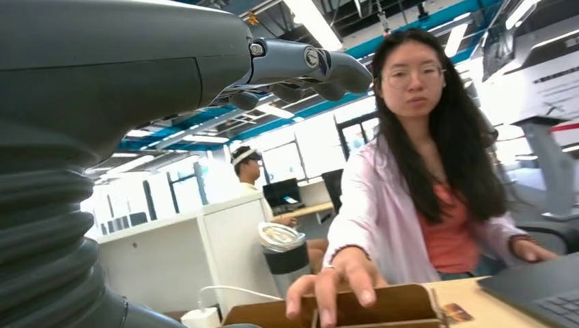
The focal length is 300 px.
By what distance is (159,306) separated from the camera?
30.24 inches

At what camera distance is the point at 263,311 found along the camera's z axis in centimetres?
27.9
